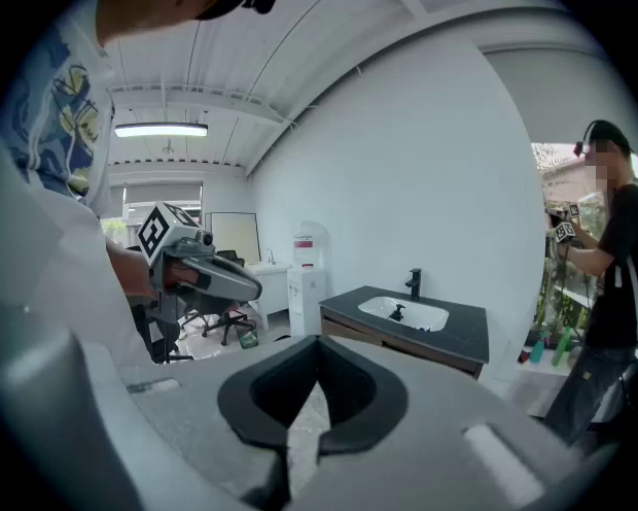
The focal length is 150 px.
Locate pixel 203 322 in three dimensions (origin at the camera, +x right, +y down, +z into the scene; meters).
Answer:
(-1.653, 0.959, 1.806)

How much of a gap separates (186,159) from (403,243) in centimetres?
393.6

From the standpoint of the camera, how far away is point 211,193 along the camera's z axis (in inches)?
110.02

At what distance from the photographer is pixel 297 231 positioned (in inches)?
54.82

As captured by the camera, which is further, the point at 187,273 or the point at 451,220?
the point at 451,220

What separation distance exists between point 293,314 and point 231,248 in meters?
2.150

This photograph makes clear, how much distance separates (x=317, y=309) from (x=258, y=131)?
267.2 centimetres

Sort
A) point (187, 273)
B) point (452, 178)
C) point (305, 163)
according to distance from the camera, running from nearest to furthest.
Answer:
point (187, 273)
point (452, 178)
point (305, 163)

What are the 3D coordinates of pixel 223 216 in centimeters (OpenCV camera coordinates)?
(-191.9, -78.4, 280.4)

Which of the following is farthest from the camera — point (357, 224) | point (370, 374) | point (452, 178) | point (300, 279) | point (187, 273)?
point (300, 279)

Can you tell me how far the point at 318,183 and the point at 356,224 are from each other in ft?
2.090

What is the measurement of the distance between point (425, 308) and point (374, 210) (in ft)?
2.337

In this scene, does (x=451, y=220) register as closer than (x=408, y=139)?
Yes

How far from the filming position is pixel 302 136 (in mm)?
1633

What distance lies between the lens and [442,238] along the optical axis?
0.720m

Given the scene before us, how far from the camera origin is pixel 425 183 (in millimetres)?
758

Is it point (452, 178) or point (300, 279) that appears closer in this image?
point (452, 178)

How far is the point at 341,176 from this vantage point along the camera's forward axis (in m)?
1.247

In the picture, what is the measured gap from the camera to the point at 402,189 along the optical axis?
0.868m

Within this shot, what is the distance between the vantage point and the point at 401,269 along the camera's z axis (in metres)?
0.924

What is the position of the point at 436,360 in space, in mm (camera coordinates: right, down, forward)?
(377, 333, 367)

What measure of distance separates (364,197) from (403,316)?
0.855 m

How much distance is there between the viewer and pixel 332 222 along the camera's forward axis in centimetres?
137.6
